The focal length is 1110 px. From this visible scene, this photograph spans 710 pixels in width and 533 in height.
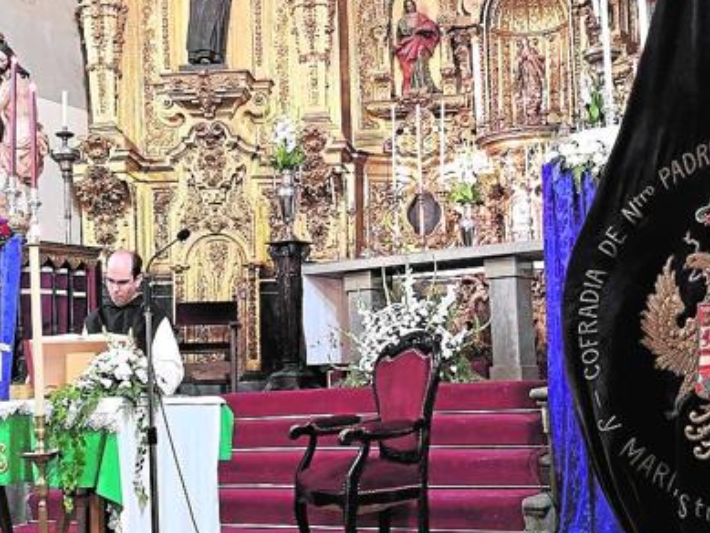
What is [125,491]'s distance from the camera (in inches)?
166

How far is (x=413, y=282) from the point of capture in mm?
9129

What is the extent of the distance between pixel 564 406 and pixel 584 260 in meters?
2.82

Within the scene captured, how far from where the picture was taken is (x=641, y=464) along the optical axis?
187 cm

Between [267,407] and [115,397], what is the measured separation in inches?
128

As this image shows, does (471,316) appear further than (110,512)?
Yes

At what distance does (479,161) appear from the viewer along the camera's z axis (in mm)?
10252

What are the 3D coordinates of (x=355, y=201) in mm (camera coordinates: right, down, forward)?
(-1, -628, 10765)

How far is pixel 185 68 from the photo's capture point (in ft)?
36.2

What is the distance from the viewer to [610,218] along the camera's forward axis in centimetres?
196

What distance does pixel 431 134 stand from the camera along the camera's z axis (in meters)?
11.0

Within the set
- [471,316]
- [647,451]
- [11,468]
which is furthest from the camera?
[471,316]

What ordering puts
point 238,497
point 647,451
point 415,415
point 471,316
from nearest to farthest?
point 647,451
point 415,415
point 238,497
point 471,316

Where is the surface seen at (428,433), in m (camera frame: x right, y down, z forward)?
(0.34, 0.78, 5.19)

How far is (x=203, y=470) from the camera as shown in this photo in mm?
4720

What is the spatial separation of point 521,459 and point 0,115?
5.30 metres

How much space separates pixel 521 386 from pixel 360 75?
18.0 ft

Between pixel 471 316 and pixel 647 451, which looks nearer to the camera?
pixel 647 451

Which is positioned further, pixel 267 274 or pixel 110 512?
pixel 267 274

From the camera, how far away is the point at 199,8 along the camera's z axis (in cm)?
1108

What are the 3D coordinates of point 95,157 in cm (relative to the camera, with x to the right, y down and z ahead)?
(-251, -105, 1068)

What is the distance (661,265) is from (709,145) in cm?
21

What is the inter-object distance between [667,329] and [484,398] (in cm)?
469
